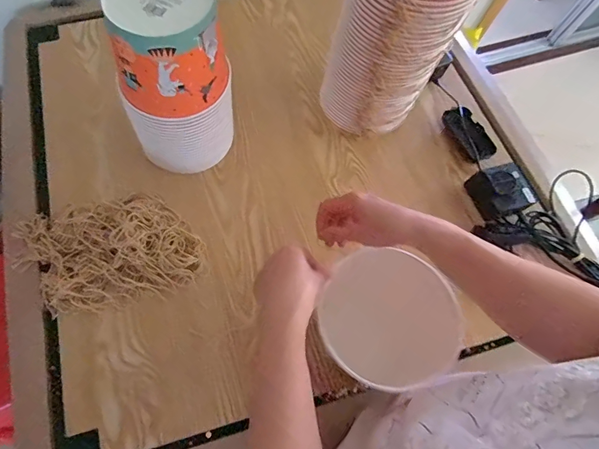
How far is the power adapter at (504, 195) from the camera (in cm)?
65.2
